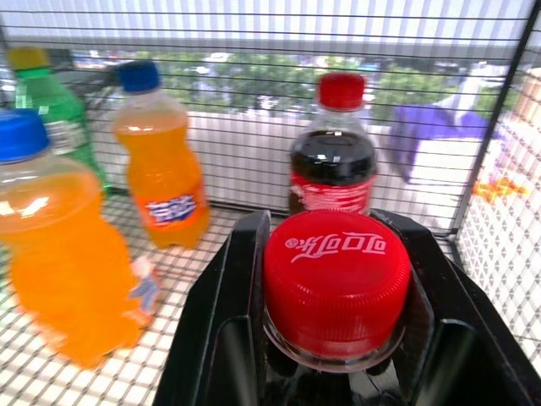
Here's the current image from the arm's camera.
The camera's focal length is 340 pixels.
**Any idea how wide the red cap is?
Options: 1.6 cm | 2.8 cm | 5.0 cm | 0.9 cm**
2.8 cm

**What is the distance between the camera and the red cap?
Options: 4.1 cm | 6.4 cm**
6.4 cm

